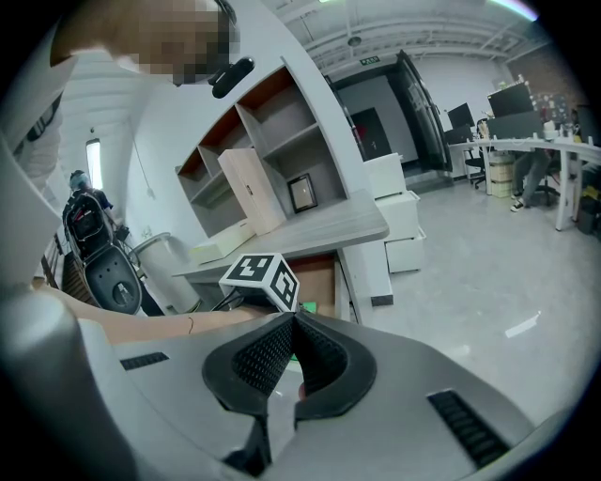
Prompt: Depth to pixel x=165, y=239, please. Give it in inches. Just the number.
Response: 49.3

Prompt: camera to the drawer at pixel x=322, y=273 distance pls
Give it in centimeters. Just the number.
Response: 35.7

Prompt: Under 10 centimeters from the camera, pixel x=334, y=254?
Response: no

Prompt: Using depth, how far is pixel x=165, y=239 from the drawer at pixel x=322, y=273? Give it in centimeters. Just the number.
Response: 179.5

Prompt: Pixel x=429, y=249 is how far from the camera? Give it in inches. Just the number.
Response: 37.5

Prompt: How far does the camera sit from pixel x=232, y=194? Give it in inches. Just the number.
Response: 30.3

